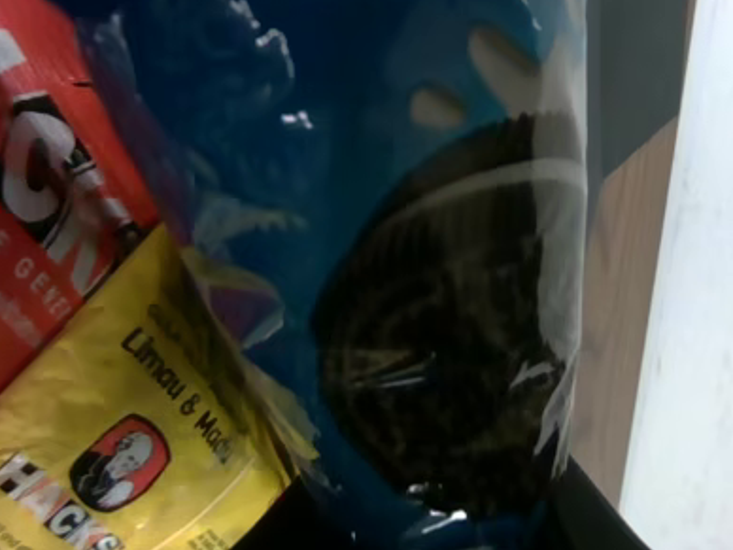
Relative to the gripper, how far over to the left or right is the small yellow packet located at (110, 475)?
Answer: Left by 6.1cm.
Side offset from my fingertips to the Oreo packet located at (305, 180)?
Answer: Left by 1.2cm.
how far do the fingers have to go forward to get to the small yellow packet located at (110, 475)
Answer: 1.2cm.
